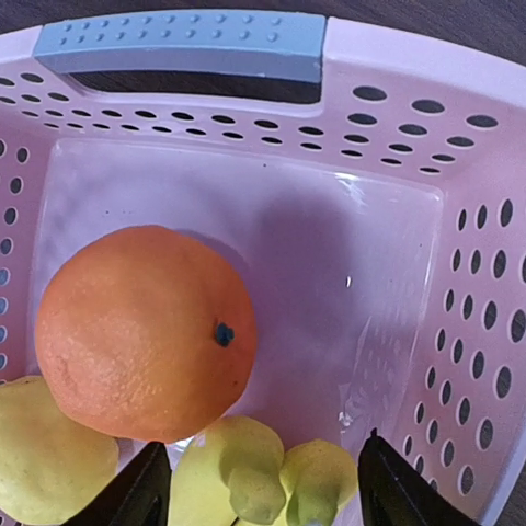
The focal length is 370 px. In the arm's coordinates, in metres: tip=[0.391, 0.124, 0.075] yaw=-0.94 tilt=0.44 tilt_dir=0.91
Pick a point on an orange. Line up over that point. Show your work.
Orange: at (145, 334)
Where the gripper would land: (271, 431)
Error right in the image ≈ -0.028 m
Error up in the image ≈ 0.036 m
Image right, in the arm's axes = (cos(yaw), sin(yaw)) = (cos(-0.94), sin(-0.94)) = (0.590, -0.808)
Image up, in the arm's axes = (-sin(yaw), cos(yaw)) = (0.808, 0.590)
Move = error right · image right + error up · image up = -0.028 · (0.590, -0.808) + 0.036 · (0.808, 0.590) = (0.013, 0.044) m
Goal = tip + move = (0.391, 0.124) + (0.013, 0.044) = (0.404, 0.168) m
Distance to move = √(0.013² + 0.044²) = 0.046 m
Already lined up (within 0.02 m)? 0.046 ≥ 0.02, so no
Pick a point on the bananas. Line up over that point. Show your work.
Bananas: at (230, 466)
Where the gripper would land: (271, 431)
Error right in the image ≈ -0.011 m
Error up in the image ≈ -0.006 m
Image right, in the arm's axes = (cos(yaw), sin(yaw)) = (cos(-0.94), sin(-0.94)) = (0.590, -0.808)
Image up, in the arm's axes = (-sin(yaw), cos(yaw)) = (0.808, 0.590)
Move = error right · image right + error up · image up = -0.011 · (0.590, -0.808) + (-0.006) · (0.808, 0.590) = (-0.011, 0.005) m
Goal = tip + move = (0.391, 0.124) + (-0.011, 0.005) = (0.380, 0.129) m
Distance to move = √((-0.011)² + 0.005²) = 0.012 m
Already lined up (within 0.02 m)? 0.012 < 0.02, so yes
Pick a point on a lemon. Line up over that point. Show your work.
Lemon: at (38, 455)
Where the gripper would land: (271, 431)
Error right in the image ≈ -0.090 m
Error up in the image ≈ -0.020 m
Image right, in the arm's axes = (cos(yaw), sin(yaw)) = (cos(-0.94), sin(-0.94)) = (0.590, -0.808)
Image up, in the arm's axes = (-sin(yaw), cos(yaw)) = (0.808, 0.590)
Move = error right · image right + error up · image up = -0.090 · (0.590, -0.808) + (-0.020) · (0.808, 0.590) = (-0.069, 0.061) m
Goal = tip + move = (0.391, 0.124) + (-0.069, 0.061) = (0.322, 0.185) m
Distance to move = √((-0.069)² + 0.061²) = 0.092 m
Already lined up (within 0.02 m)? 0.092 ≥ 0.02, so no
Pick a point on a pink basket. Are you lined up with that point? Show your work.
Pink basket: at (499, 274)
Where the gripper would land: (271, 431)
Error right in the image ≈ 0.068 m
Error up in the image ≈ 0.048 m
Image right, in the arm's axes = (cos(yaw), sin(yaw)) = (cos(-0.94), sin(-0.94)) = (0.590, -0.808)
Image up, in the arm's axes = (-sin(yaw), cos(yaw)) = (0.808, 0.590)
Move = error right · image right + error up · image up = 0.068 · (0.590, -0.808) + 0.048 · (0.808, 0.590) = (0.079, -0.027) m
Goal = tip + move = (0.391, 0.124) + (0.079, -0.027) = (0.470, 0.097) m
Distance to move = √(0.079² + (-0.027)²) = 0.083 m
Lined up (within 0.02 m)? 0.083 ≥ 0.02, so no
